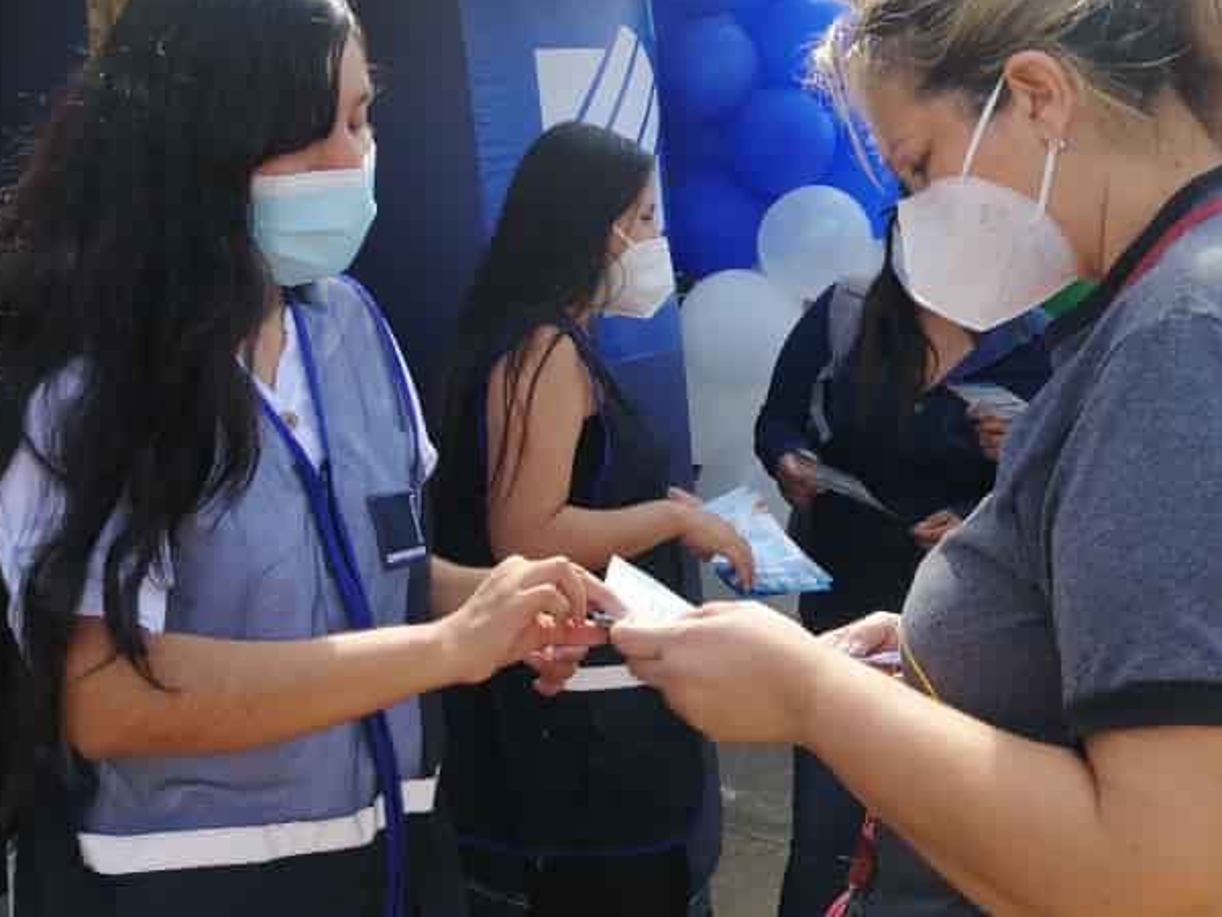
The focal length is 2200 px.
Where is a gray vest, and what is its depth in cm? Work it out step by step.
Location: (284, 602)
Edges: (218, 862), (361, 292)
Span in pixels = sqrt((361 - 218)^2 + (862 - 292)^2) = 588 px
Physical span ≈ 45.2 cm
Distance = focal length * physical span / span in pixels = 2200 * 45.2 / 588 = 169.1 cm
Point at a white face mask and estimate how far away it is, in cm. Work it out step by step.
Location: (982, 243)
Edges: (986, 329), (994, 86)
Span in pixels = sqrt((994 - 986)^2 + (329 - 86)^2) = 243 px
Physical span ≈ 17.2 cm
Distance = focal length * physical span / span in pixels = 2200 * 17.2 / 243 = 155.7 cm
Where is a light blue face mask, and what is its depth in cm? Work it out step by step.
Location: (312, 221)
Edges: (263, 255), (375, 172)
Span in pixels = sqrt((375 - 263)^2 + (255 - 172)^2) = 139 px
Physical span ≈ 11.4 cm
Distance = focal length * physical span / span in pixels = 2200 * 11.4 / 139 = 180.4 cm
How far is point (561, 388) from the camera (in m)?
2.21
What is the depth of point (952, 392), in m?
2.53
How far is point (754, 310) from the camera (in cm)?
355.4
